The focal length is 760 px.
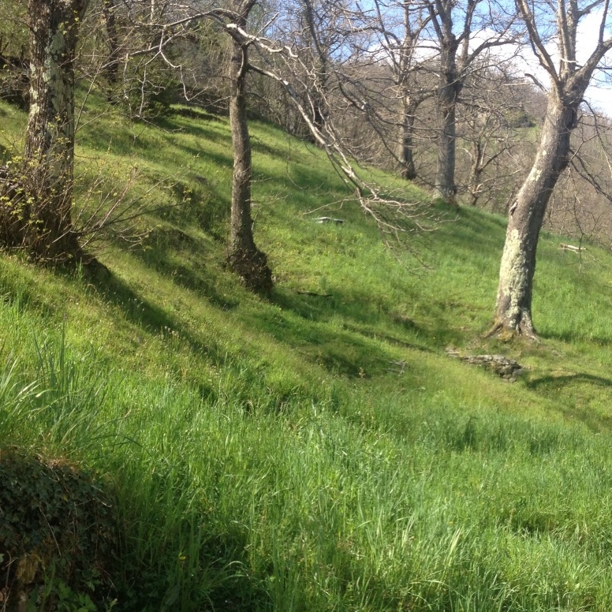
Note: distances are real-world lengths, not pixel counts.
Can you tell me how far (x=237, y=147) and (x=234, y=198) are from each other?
1.00 metres

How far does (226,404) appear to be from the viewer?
21.7 feet

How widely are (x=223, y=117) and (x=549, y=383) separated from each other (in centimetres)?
1568

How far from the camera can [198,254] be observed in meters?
15.4

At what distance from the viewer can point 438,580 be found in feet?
12.7

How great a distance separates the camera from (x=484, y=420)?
9526 mm

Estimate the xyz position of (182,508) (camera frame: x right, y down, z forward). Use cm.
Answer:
(-64, 106, 393)

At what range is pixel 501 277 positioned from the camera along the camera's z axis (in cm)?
1800

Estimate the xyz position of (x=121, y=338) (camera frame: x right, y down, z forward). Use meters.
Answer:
(-1.98, 0.35, 8.19)

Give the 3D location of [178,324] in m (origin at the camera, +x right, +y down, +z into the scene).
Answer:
(-1.68, 0.25, 10.05)

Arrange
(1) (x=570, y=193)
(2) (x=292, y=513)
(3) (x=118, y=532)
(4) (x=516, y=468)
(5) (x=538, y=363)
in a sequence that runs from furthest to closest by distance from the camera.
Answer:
(1) (x=570, y=193), (5) (x=538, y=363), (4) (x=516, y=468), (2) (x=292, y=513), (3) (x=118, y=532)

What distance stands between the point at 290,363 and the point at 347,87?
4.77 meters

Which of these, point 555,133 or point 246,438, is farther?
point 555,133

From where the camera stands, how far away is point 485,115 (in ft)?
49.4

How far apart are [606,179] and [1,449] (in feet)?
64.3

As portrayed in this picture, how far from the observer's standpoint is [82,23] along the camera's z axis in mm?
10694

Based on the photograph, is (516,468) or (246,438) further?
(516,468)

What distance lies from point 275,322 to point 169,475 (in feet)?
32.7

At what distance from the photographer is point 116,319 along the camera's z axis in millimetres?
8807

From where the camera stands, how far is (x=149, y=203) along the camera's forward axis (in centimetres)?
1477

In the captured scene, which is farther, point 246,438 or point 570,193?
point 570,193

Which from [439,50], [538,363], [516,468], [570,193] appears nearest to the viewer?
[516,468]

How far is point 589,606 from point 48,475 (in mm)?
3266
